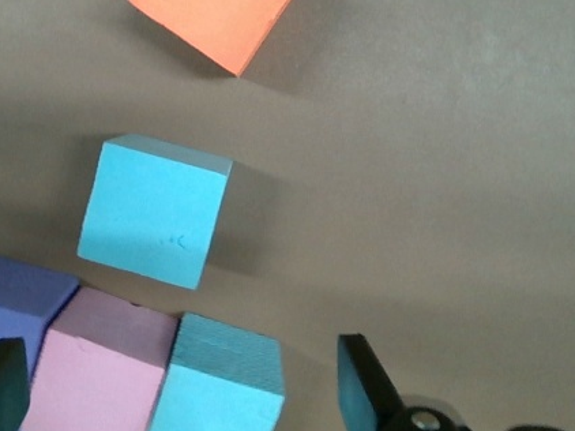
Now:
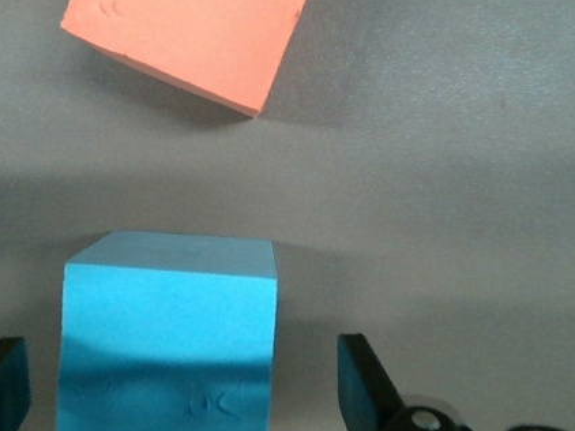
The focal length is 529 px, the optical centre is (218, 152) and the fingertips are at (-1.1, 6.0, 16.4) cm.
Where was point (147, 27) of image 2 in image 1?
[180, 11]
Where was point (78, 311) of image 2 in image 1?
[107, 171]
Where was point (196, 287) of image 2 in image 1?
[180, 171]
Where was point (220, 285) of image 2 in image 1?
[193, 173]
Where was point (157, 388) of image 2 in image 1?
[144, 225]
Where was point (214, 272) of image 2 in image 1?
[191, 164]
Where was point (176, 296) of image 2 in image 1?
[166, 174]
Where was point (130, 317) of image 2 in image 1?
[136, 181]
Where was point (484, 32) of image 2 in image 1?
[402, 50]
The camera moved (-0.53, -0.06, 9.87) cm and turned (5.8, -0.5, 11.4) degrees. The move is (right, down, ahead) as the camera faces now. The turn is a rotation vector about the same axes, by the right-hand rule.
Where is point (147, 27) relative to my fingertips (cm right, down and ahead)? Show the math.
Match in image 1: (180, 11)
Lens distortion: small
With the camera's turn undone = (180, 11) rotated by (-5.8, 0.5, -11.4) degrees = (164, 76)
Disparity in y = 76 − 27 = 49 px
Pixels from centre = 76 − 152 = -76 px
Depth = (focal length × move down − pixels from centre × move ahead) ÷ disparity = (529 × (-0.06) − (-76) × 9.87) ÷ 49 = (-31.74 − (-750.12)) ÷ 49 = 718.38 ÷ 49 = 14.7 cm
Right of the camera = (x − centre x) × depth ÷ focal length = (147 − 218) × 14.7 ÷ 529 = -2.0 cm
Down from the camera = (y − centre y) × depth ÷ focal length = (27 − 152) × 14.7 ÷ 529 = -3.5 cm
Offset = (right, down, depth) − fingertips = (-2.0, -3.5, 14.7) − (-1.1, 6.0, 16.4) = (-0.9, -9.5, -1.7) cm
Between the fingers? no
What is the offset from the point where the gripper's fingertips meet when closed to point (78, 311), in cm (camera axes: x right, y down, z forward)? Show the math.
Match in image 1: (107, 171)
Lens distortion: small
With the camera's turn undone = (107, 171) rotated by (-5.8, 0.5, -11.4) degrees = (122, 246)
Disparity in y = 246 − 311 = -65 px
Pixels from centre = 246 − 152 = 94 px
Depth = (focal length × move down − pixels from centre × move ahead) ÷ disparity = (529 × (-0.06) − 94 × 9.87) ÷ (-65) = (-31.74 − 927.78) ÷ (-65) = -959.52 ÷ (-65) = 14.8 cm
Right of the camera = (x − centre x) × depth ÷ focal length = (78 − 218) × 14.8 ÷ 529 = -3.9 cm
Down from the camera = (y − centre y) × depth ÷ focal length = (311 − 152) × 14.8 ÷ 529 = 4.4 cm
Offset = (right, down, depth) − fingertips = (-3.9, 4.4, 14.8) − (-1.1, 6.0, 16.4) = (-2.8, -1.6, -1.6) cm
Between the fingers? maybe
